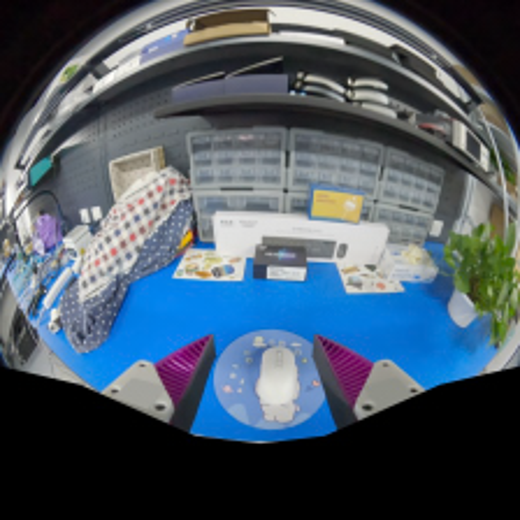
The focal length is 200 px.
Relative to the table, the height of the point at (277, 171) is 0.256 m.
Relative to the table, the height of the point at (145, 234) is 0.121 m.
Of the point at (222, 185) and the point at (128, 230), the point at (222, 185) is higher.
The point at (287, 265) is 0.050 m above the table.
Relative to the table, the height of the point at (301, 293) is 0.000 m.
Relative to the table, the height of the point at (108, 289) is 0.041 m.
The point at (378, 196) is 0.220 m above the table.
